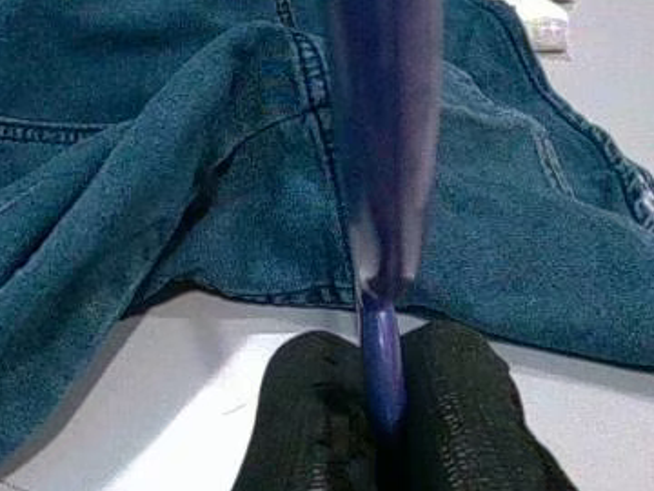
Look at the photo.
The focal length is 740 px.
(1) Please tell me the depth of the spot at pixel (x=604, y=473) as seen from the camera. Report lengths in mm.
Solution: 210
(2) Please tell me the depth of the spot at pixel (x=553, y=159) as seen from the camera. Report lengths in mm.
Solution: 309
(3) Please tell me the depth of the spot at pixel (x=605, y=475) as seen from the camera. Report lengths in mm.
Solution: 210
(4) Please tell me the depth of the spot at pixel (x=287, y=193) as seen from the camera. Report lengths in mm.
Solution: 252
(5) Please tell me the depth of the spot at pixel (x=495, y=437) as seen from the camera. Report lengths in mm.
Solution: 65
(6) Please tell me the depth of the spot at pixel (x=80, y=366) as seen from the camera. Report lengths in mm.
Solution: 215
